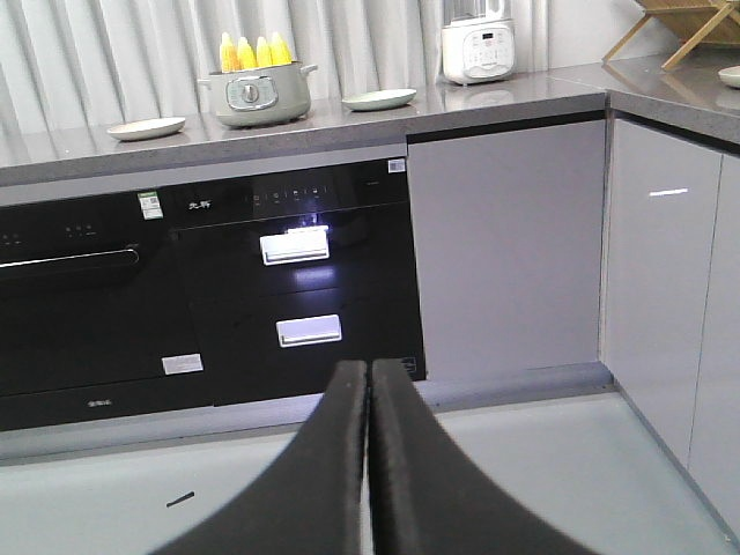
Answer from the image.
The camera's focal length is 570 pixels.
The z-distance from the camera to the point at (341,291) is 58.1 inches.
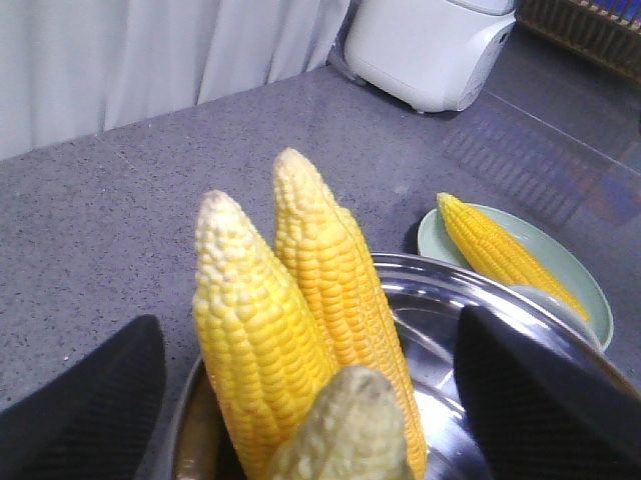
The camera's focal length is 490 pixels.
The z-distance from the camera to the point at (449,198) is 20.4 inches.
